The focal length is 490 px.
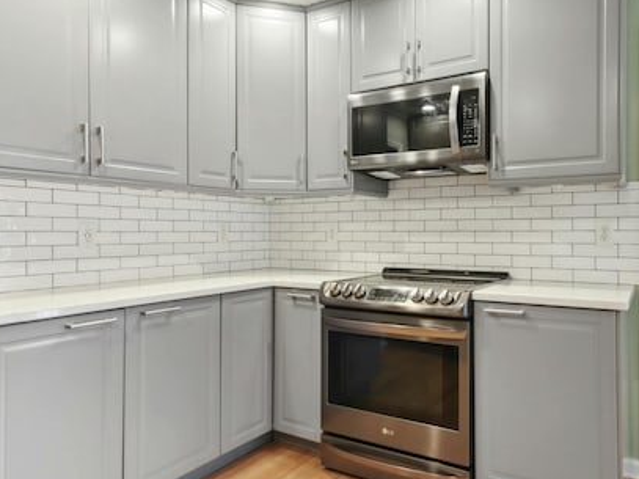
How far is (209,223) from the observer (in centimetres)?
325

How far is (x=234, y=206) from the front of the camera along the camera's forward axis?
3.42 m

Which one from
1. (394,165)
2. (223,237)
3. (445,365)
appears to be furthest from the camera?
(223,237)

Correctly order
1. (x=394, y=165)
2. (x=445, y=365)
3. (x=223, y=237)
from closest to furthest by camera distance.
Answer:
1. (x=445, y=365)
2. (x=394, y=165)
3. (x=223, y=237)

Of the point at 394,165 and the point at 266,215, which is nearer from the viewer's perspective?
the point at 394,165

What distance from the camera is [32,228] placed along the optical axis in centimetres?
240

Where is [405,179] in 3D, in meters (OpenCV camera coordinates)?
(0.55, -0.37, 3.00)

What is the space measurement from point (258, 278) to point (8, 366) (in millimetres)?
1299

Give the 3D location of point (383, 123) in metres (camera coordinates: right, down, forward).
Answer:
(0.36, -0.63, 2.63)

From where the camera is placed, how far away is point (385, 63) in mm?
2652

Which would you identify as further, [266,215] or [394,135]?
[266,215]

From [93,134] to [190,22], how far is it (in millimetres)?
855

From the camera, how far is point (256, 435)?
275cm

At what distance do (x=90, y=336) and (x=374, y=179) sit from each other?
1700 millimetres

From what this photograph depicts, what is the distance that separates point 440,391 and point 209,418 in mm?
1125

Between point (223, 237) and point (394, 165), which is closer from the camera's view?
point (394, 165)

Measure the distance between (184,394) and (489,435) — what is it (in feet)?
4.52

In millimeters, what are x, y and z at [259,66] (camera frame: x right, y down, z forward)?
(-344, -1035, 2972)

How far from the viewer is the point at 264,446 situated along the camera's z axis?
9.42 feet

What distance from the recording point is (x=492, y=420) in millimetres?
2063

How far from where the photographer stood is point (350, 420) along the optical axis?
247 centimetres

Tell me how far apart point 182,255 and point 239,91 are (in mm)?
1029

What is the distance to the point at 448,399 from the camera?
2153 millimetres
